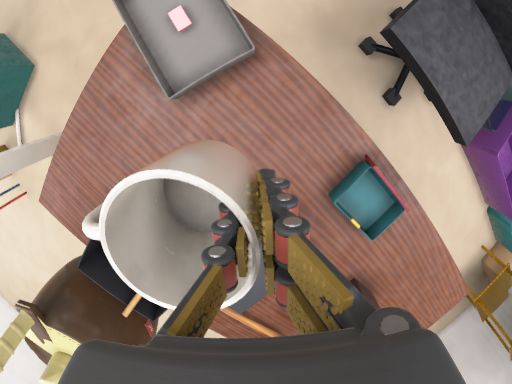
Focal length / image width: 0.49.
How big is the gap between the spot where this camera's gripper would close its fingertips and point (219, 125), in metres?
0.346

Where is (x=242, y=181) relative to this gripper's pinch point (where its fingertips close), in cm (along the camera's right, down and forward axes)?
(-0.7, -1.7, -2.8)

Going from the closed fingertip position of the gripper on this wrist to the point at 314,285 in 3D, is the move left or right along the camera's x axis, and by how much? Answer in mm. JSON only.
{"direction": "right", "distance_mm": 20}

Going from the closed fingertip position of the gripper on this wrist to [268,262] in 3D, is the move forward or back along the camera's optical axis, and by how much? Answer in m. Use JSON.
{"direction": "back", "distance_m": 0.049}

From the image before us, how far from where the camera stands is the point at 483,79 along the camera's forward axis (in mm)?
632

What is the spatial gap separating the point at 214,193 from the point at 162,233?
0.329 ft

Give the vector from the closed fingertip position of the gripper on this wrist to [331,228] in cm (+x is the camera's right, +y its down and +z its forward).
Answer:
(17.8, 7.4, 39.4)

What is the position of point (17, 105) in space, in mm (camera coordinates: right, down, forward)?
(-1614, -585, 1063)

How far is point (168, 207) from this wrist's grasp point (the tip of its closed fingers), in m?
0.086

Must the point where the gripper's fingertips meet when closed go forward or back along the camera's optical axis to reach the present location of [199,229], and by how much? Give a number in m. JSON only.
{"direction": "forward", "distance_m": 0.048}

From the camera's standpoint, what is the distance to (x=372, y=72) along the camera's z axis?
3.614 ft

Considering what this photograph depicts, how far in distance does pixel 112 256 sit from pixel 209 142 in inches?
4.04

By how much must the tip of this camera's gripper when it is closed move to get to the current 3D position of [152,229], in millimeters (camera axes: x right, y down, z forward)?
(-77, 17, 7)

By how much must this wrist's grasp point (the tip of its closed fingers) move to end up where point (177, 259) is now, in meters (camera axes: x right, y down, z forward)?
(-0.058, 0.039, 0.006)

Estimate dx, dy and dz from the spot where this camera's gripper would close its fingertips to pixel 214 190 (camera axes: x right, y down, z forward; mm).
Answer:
(-17, -12, -62)

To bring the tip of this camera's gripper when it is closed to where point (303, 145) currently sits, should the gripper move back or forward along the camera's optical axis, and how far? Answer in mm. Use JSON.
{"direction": "forward", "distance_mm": 323}

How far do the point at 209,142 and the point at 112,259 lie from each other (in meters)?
0.104

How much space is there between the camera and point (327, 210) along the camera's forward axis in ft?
1.789

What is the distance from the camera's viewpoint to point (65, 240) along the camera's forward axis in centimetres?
148.5

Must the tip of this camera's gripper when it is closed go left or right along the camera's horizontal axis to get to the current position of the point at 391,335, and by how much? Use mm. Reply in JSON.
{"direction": "right", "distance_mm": 31}
